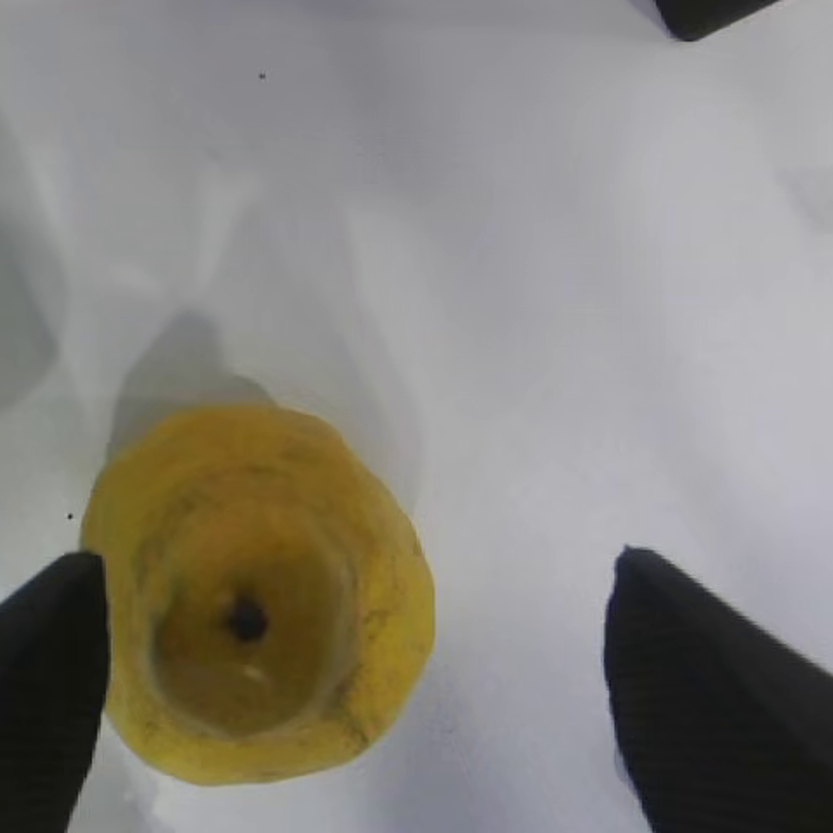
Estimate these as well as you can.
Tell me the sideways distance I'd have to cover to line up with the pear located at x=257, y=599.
Seen from the wrist camera, the pear located at x=257, y=599 is offset from the fingertips by 1.4 cm to the left.
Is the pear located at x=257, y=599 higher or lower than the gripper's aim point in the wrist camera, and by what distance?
Relative to where the jaws point in the wrist view, the pear located at x=257, y=599 is 0.4 cm up.
